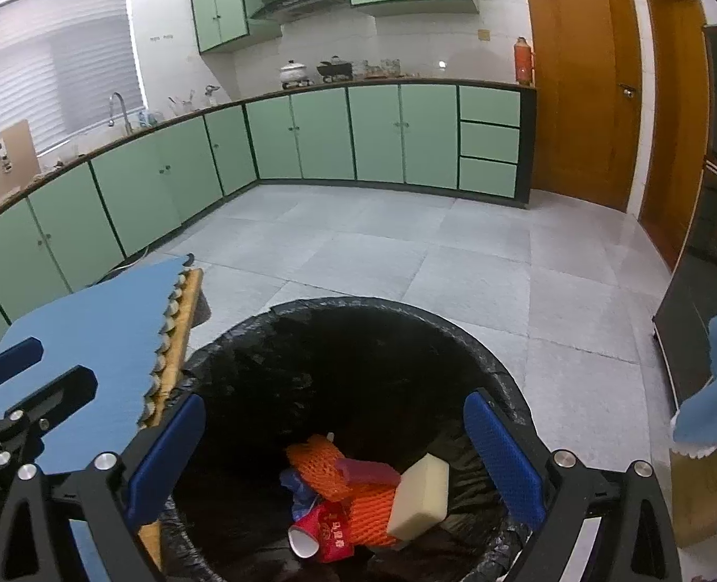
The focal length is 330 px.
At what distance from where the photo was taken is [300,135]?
86.39 inches

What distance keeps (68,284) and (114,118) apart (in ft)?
4.156

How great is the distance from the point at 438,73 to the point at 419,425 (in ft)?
8.133

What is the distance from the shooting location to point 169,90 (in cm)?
199.4

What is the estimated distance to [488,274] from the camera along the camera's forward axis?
1.299 metres

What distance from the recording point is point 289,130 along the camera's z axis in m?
2.202

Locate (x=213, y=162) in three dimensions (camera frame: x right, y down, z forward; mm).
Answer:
(-1066, -971, 2109)

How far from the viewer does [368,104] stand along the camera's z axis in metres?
1.860

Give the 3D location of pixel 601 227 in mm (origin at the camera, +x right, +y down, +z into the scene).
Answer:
(1579, -416, 1627)

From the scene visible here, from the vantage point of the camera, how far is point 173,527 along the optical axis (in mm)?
165

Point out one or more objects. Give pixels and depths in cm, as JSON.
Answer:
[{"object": "cream sponge", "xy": [419, 499], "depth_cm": 30.5}, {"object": "red paper cup", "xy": [324, 531], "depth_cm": 33.0}, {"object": "dark red bar", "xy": [369, 470], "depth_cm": 37.0}, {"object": "black-lined trash bin", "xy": [250, 347], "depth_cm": 32.0}]

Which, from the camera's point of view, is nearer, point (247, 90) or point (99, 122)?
point (99, 122)

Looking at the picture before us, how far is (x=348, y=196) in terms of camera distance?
213.5cm

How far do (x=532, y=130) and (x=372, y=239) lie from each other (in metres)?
1.172

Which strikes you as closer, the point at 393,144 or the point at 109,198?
the point at 109,198

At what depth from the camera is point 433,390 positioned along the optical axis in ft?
1.124

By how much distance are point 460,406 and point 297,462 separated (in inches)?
9.13

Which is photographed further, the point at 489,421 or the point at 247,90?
the point at 247,90
